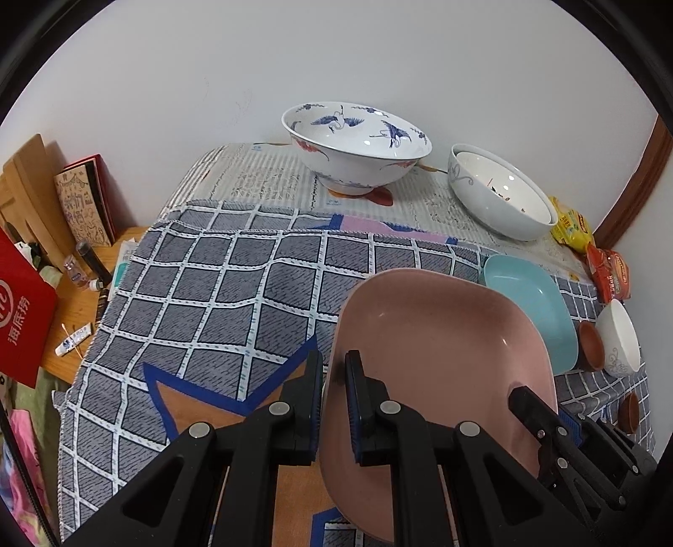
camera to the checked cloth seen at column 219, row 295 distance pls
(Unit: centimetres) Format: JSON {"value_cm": 19.1}
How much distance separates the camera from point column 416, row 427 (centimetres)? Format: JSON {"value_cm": 6.7}
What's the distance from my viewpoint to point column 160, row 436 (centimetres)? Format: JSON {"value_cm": 11.7}
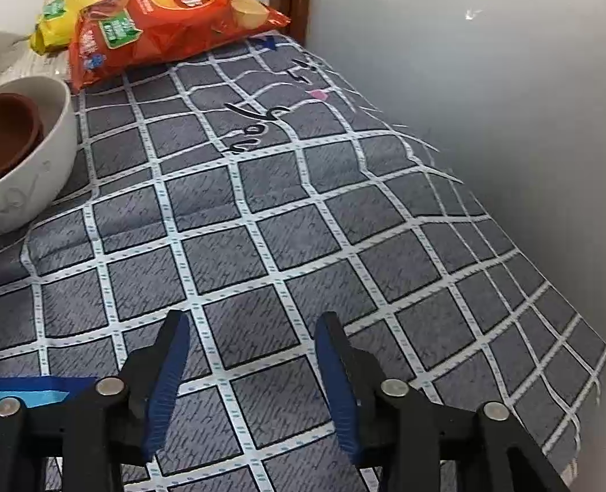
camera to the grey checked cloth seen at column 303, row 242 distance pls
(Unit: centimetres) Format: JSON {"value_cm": 19.2}
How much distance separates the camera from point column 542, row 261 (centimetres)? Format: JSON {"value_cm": 29.2}
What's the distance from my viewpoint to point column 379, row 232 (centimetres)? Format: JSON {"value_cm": 19.8}
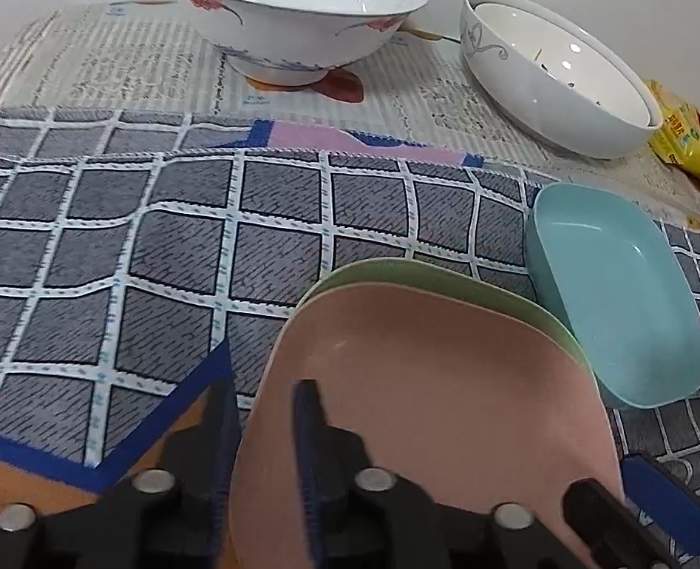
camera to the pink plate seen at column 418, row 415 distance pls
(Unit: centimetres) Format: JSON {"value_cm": 15.0}
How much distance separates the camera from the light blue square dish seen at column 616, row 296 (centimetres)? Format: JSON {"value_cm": 25.8}
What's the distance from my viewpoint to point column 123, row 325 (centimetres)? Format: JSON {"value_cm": 14.8}
